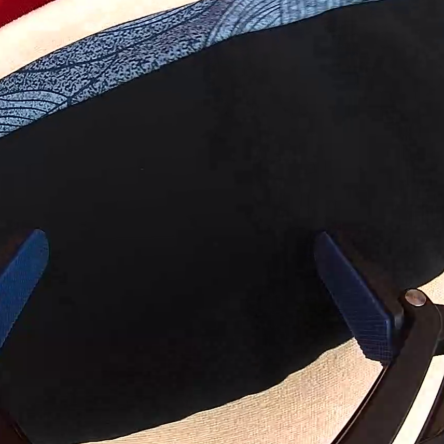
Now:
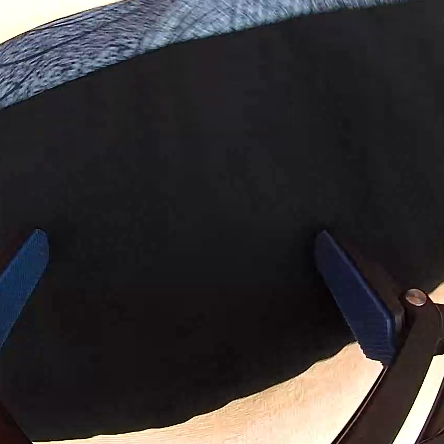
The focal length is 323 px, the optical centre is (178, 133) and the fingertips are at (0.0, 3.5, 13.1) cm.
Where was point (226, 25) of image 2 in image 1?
[276, 19]
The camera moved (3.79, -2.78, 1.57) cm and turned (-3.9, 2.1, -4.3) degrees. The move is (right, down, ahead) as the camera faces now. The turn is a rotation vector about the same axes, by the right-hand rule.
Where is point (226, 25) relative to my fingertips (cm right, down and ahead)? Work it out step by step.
In image 1: (276, 19)
Lens distortion: too large to triangulate
Depth ≈ 15.2 cm
Right of the camera ≈ 2.4 cm
Down from the camera ≈ -5.3 cm
Offset = (right, down, depth) - fingertips = (2.4, -5.3, 15.2) - (0.0, 3.5, 13.1) = (2.4, -8.8, 2.1) cm
If I closed now, would that point be between the fingertips? no
